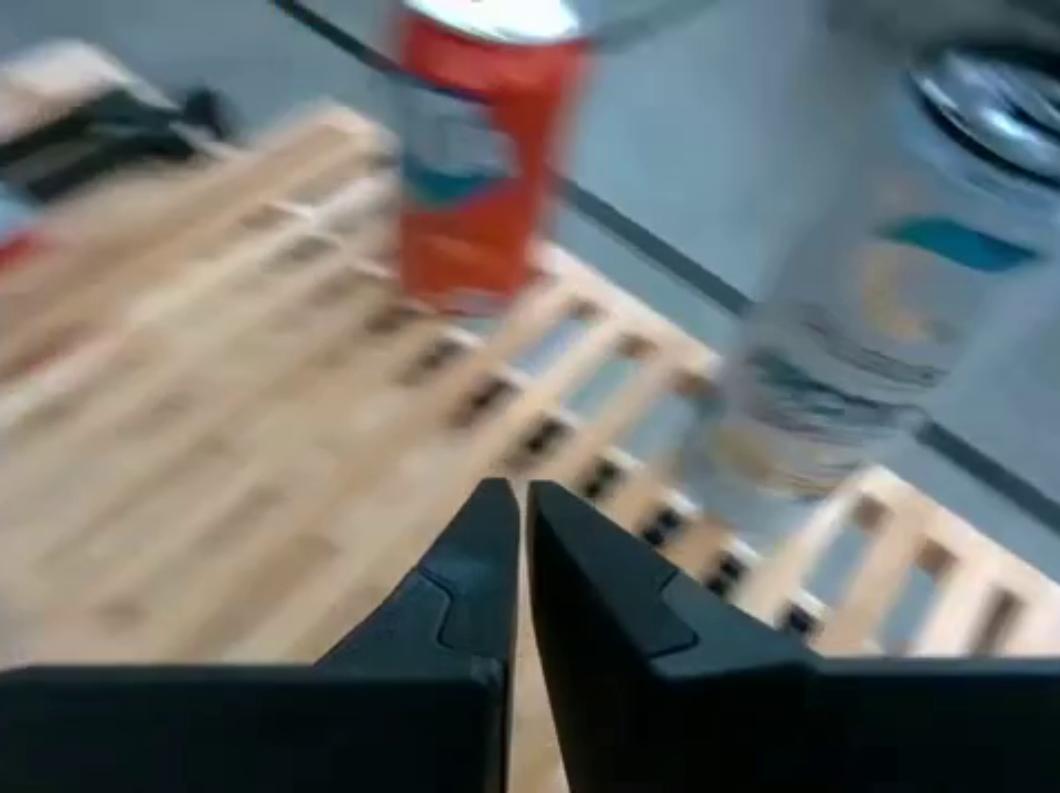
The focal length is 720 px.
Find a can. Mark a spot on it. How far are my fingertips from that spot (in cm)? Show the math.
Where the fingertips would meet: pixel (537, 515), depth ≈ 10.9 cm
Can: pixel (494, 56), depth ≈ 20.9 cm
Ahead = object depth - fingertip depth = 20.9 - 10.9 = 10.0 cm
Right of the fingertips ≈ -0.3 cm
Down from the fingertips ≈ -11.6 cm
Total distance = sqrt(ahead^2 + right^2 + down^2) = sqrt(10.0^2 + (-0.3)^2 + (-11.6)^2) = 15.3 cm
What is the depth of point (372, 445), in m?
0.268
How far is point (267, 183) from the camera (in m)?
0.343
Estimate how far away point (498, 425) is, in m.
0.278
